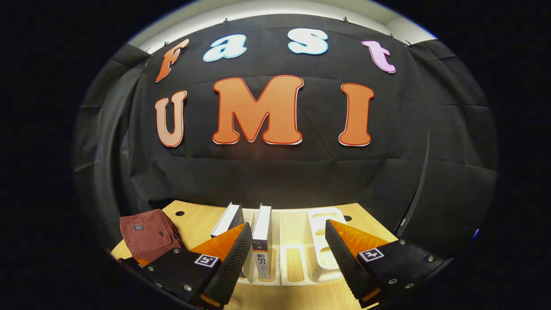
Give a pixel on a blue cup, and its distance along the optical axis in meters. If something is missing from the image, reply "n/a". n/a
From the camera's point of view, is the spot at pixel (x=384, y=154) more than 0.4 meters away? Yes
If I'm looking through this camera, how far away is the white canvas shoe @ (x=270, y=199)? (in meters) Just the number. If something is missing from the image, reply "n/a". n/a
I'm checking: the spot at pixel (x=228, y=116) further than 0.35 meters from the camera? Yes
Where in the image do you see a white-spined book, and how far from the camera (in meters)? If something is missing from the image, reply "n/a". (x=263, y=246), 0.223 meters
